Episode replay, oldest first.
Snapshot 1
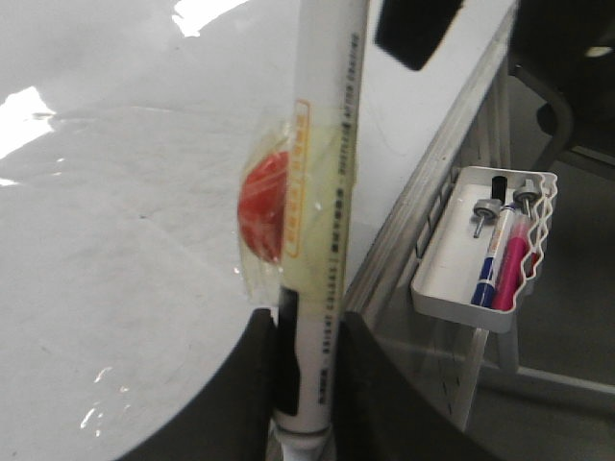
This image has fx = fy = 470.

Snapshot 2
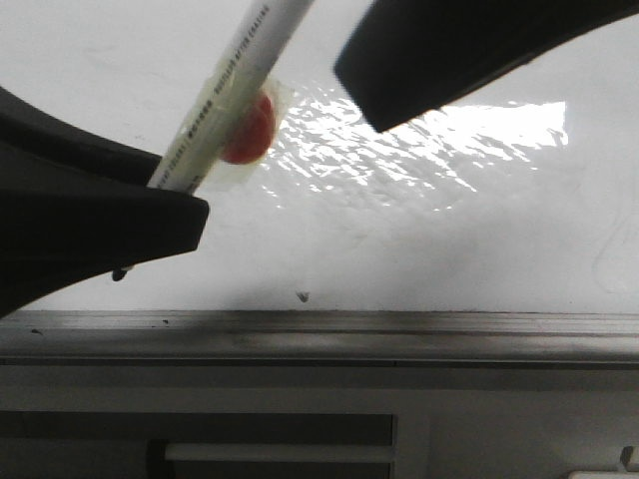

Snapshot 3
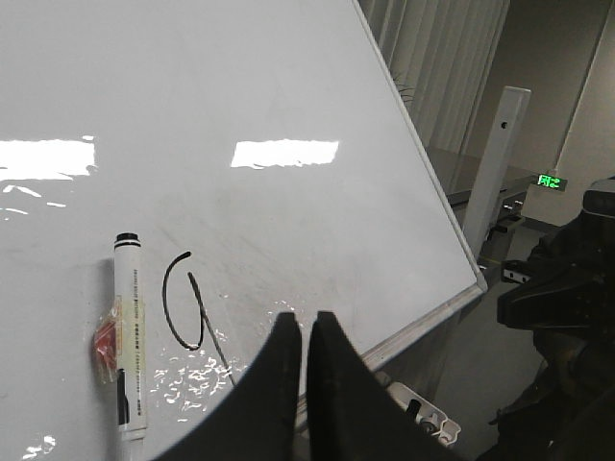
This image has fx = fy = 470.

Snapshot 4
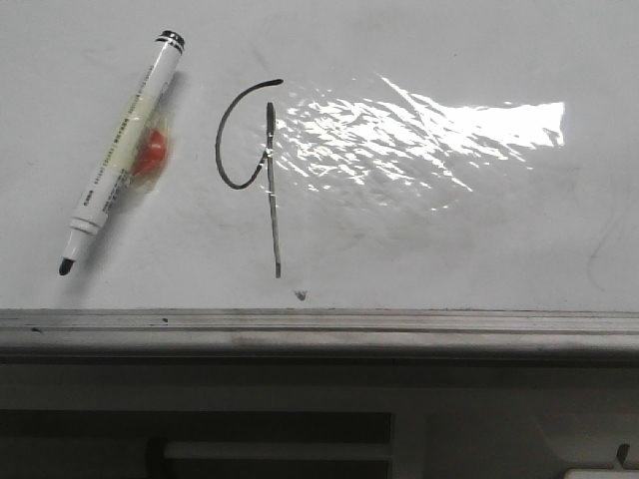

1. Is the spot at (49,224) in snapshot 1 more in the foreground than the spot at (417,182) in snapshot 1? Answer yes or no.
Yes.
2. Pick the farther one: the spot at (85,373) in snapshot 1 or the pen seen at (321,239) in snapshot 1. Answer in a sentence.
Seen from the camera, of the spot at (85,373) in snapshot 1 and the pen seen at (321,239) in snapshot 1 the further one is the spot at (85,373) in snapshot 1.
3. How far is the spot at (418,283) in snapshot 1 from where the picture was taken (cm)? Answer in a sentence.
Looking through the camera, the spot at (418,283) in snapshot 1 is about 42.7 centimetres away.
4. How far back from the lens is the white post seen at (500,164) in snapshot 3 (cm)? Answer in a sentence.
The white post seen at (500,164) in snapshot 3 appears at a camera distance of 73.3 centimetres.
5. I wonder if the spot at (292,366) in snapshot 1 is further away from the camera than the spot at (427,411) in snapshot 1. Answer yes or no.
Yes.
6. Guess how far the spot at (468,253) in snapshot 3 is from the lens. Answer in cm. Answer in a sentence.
Relative to the camera, the spot at (468,253) in snapshot 3 sits at a depth of 76.0 centimetres.
